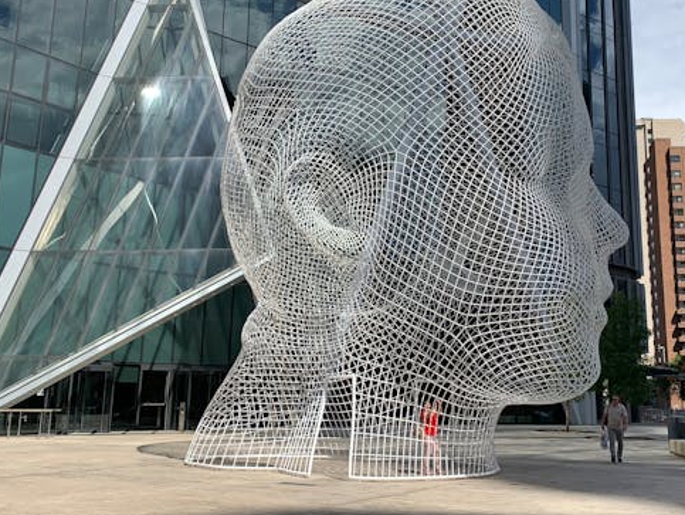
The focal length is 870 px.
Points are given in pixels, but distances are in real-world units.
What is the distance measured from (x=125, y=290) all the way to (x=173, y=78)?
6.66 meters

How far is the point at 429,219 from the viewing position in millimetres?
12624

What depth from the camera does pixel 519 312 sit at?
12027 millimetres

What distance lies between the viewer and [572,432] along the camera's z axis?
32977 mm

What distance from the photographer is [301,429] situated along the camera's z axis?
1310 centimetres

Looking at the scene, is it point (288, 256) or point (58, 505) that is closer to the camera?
point (58, 505)

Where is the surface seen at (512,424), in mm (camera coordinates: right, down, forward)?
(7415, 7273, 38017)

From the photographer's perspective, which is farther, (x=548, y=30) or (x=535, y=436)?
(x=535, y=436)

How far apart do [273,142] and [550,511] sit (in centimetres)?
750

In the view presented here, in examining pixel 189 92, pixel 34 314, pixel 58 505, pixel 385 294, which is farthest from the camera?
pixel 189 92

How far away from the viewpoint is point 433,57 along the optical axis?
1322 cm

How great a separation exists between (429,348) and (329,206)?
277 centimetres

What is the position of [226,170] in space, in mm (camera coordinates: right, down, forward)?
(-1989, -1494, 15189)

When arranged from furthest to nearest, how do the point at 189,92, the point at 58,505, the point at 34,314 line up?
the point at 189,92 → the point at 34,314 → the point at 58,505

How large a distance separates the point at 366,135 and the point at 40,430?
14.9m

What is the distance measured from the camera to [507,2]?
13652mm

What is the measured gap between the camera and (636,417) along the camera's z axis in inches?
1845

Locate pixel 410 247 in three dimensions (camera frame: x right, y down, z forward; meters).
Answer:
(0.98, -0.14, 12.54)

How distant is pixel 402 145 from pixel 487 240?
1866mm

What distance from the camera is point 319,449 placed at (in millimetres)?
18372

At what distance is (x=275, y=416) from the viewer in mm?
13989

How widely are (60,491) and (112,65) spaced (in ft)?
55.9

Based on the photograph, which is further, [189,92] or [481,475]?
[189,92]
